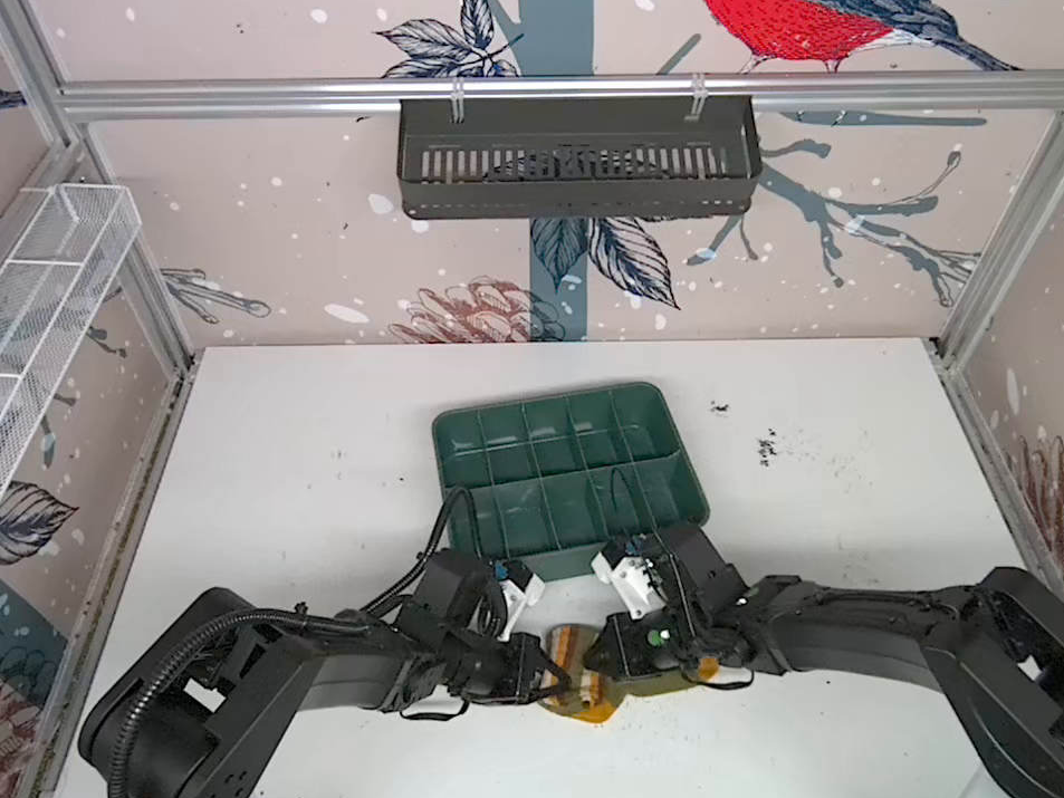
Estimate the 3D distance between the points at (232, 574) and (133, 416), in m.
0.329
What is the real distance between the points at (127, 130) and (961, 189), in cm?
106.0
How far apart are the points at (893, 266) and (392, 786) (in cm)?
95.6
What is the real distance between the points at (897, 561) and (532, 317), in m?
0.602
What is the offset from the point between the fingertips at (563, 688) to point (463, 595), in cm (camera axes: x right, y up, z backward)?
-9.9, 12.6, 11.6
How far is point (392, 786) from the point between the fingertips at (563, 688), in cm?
20.3
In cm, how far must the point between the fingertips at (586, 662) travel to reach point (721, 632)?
23.6
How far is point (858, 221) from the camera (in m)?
1.111
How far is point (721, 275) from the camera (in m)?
1.182
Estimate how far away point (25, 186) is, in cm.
90.4
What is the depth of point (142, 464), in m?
1.162
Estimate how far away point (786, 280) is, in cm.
119.6
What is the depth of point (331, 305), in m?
1.208
